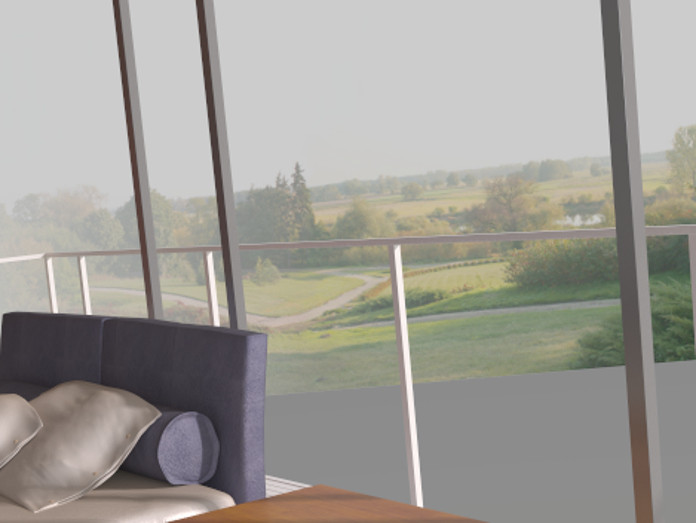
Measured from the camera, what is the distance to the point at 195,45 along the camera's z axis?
23509 mm

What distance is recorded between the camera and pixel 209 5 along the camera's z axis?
4.18 meters

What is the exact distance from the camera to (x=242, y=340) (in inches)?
131

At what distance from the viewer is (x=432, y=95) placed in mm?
23310

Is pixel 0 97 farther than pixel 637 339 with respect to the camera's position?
Yes

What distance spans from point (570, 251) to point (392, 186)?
10.9ft

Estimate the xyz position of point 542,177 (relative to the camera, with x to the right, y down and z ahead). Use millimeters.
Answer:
(3375, -1443, 23291)

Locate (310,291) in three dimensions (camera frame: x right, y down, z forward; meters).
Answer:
(-0.67, 0.55, 23.66)

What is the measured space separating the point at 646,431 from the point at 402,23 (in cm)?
2094

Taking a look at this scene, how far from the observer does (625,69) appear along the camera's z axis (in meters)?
2.79

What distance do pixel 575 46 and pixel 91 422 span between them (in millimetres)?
20641

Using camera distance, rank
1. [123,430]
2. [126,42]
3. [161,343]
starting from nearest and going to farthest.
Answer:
[123,430], [161,343], [126,42]

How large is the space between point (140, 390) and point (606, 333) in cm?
2031

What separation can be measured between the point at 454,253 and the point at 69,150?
7173mm

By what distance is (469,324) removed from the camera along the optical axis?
2353cm

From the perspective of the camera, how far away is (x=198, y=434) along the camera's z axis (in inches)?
132

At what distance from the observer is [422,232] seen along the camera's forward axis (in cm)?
2347

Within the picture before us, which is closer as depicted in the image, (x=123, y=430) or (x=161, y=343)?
(x=123, y=430)

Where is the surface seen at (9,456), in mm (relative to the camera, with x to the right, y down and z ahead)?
(-905, 521, 3457)

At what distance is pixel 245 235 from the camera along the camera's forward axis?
23.7 metres

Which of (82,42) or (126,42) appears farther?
(82,42)

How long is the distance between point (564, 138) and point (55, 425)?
804 inches

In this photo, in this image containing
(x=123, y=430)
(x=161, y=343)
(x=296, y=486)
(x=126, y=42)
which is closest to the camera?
(x=123, y=430)
